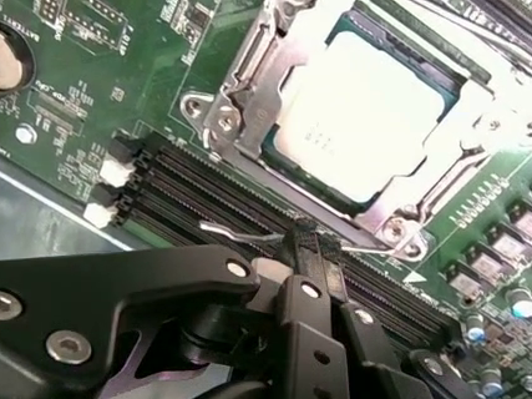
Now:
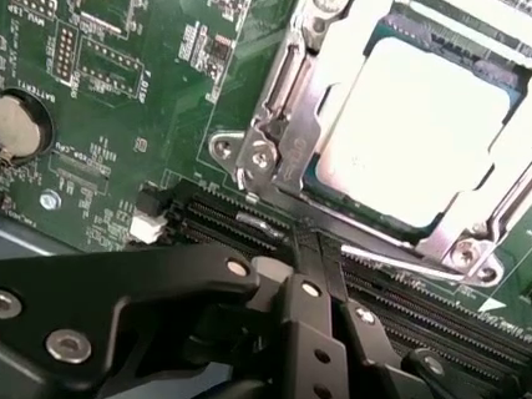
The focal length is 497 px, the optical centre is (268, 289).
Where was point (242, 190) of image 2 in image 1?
[207, 148]
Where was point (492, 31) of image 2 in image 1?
[438, 39]
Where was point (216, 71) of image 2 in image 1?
[193, 36]
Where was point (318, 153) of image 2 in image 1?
[277, 125]
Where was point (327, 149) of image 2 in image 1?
[285, 121]
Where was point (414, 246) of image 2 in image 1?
[352, 218]
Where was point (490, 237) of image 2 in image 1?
[417, 218]
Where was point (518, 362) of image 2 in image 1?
[431, 329]
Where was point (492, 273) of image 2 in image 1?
[417, 250]
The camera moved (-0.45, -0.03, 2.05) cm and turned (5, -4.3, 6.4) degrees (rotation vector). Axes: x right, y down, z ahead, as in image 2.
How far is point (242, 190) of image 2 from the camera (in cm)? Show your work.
Same point in image 1: (207, 148)
Lens distortion: small
Corrected for the turn = (207, 148) rotated by (-5, 4.3, -6.4) degrees = (233, 200)
Shift in y = 200 - 190 = 10 px
Pixels from centre = 200 - 289 = -89 px
Depth = (focal length · move down - pixels from centre · move ahead) / shift = (497 · (-0.03) - (-89) · 2.05) / 10 = (-14.91 - (-182.45)) / 10 = 167.54 / 10 = 16.8 cm
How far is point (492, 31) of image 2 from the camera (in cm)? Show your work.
Same point in image 1: (438, 39)
Lens distortion: small
Corrected for the turn = (438, 39) rotated by (-5, 4.3, -6.4) degrees = (446, 67)
Shift in x = 446 - 492 = -46 px
Pixels from centre = 446 - 268 = 178 px
Depth = (focal length · move right - pixels from centre · move ahead) / shift = (497 · (-0.45) - 178 · 2.05) / (-46) = (-223.65 - 364.9) / (-46) = -588.55 / (-46) = 12.8 cm
